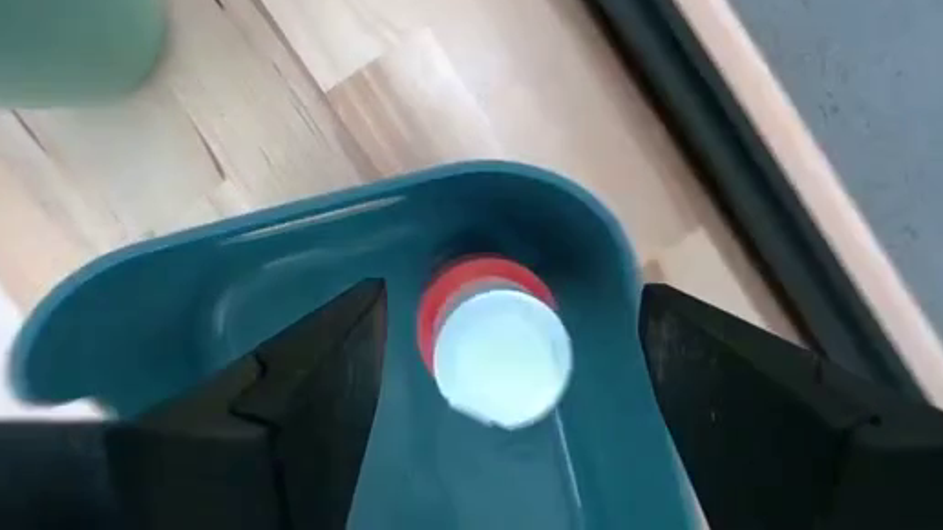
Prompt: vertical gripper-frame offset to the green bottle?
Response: Up 5.0 cm

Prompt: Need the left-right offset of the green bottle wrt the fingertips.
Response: Left 10.5 cm

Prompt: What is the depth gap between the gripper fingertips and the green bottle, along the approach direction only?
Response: About 3.6 cm

